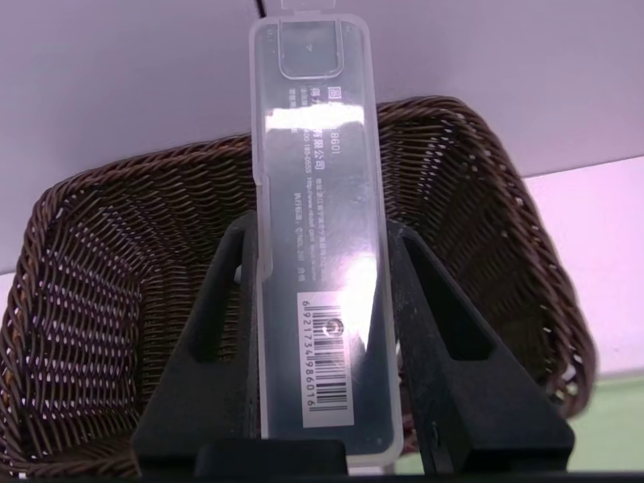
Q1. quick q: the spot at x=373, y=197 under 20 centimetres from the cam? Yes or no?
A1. Yes.

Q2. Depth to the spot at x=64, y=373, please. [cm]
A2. Approx. 25.4 centimetres.

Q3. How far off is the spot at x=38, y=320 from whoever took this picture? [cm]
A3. Approx. 24.8 centimetres.

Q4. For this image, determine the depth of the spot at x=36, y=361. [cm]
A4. Approx. 24.0 centimetres.

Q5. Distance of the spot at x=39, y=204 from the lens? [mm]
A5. Approx. 279 millimetres.

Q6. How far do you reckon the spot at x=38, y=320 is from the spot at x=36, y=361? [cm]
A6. Approx. 2.5 centimetres.

